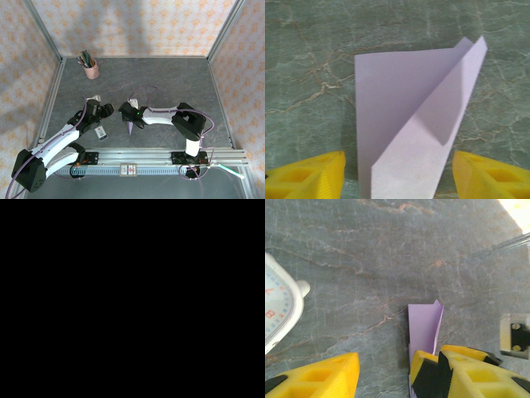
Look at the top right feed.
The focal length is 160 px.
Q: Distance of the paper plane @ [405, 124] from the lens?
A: 10.7 cm
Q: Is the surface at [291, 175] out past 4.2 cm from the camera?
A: Yes
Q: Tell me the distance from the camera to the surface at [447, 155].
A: 10.5 cm
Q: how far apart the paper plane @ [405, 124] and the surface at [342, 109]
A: 4.8 cm
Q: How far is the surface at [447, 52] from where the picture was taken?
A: 11.1 cm
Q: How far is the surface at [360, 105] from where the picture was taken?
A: 11.7 cm
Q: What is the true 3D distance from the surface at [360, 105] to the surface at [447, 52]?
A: 7.1 cm
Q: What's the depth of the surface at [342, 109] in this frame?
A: 11.9 cm
